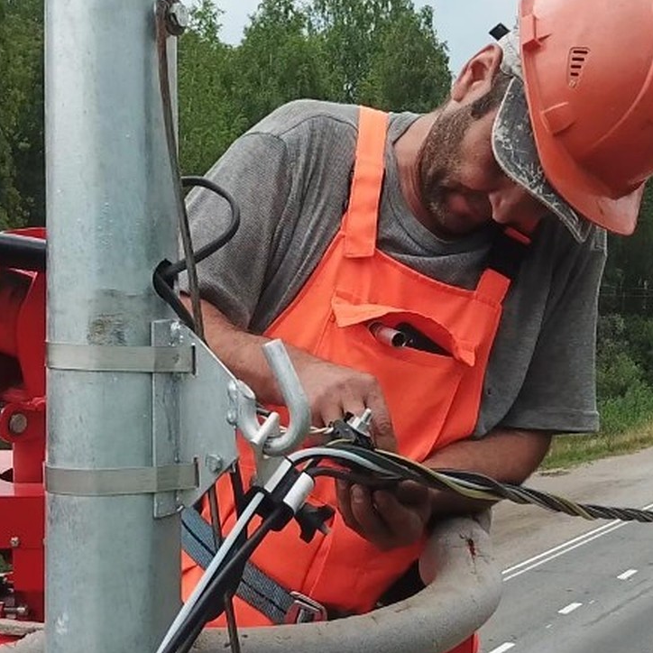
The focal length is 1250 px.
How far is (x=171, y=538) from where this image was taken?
1229mm

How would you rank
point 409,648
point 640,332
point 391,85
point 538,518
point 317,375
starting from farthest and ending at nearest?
point 640,332, point 391,85, point 538,518, point 317,375, point 409,648

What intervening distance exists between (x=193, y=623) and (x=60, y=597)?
0.43ft

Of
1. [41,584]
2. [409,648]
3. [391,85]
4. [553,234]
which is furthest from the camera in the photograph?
[391,85]

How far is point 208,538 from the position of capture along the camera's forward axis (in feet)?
7.69

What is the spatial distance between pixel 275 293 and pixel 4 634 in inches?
35.7

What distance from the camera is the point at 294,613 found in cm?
232

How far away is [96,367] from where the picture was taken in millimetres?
1165

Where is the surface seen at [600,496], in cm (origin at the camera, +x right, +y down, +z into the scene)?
(464, 288, 2152)

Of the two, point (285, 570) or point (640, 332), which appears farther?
point (640, 332)

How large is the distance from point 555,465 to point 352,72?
2166 cm

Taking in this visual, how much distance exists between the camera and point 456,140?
2.32 metres

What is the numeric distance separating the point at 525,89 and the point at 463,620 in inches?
39.9

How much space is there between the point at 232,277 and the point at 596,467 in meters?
24.3

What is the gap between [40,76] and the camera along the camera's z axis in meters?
25.6

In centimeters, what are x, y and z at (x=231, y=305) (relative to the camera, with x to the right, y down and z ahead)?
(-17, -4, 221)

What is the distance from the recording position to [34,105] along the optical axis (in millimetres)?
25723

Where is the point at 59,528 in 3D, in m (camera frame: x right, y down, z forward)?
(-0.25, 0.19, 1.19)

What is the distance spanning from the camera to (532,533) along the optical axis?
17924mm

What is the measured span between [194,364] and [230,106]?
110 ft

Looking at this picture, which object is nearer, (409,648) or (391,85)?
(409,648)

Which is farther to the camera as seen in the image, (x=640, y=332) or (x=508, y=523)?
(x=640, y=332)

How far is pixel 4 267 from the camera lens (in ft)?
6.47
